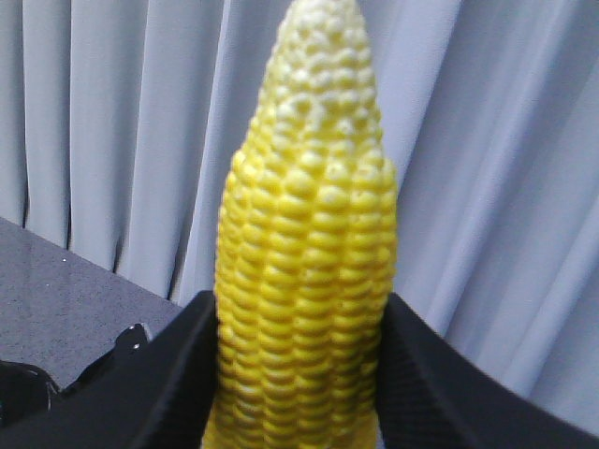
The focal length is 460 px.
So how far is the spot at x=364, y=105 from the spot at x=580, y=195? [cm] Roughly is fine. 55 cm
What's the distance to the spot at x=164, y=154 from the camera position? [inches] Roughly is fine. 29 in
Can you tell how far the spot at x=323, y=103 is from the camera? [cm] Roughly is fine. 9 cm
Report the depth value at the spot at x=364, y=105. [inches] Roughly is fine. 4 in
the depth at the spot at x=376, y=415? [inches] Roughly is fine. 4 in
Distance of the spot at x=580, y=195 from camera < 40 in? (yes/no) yes
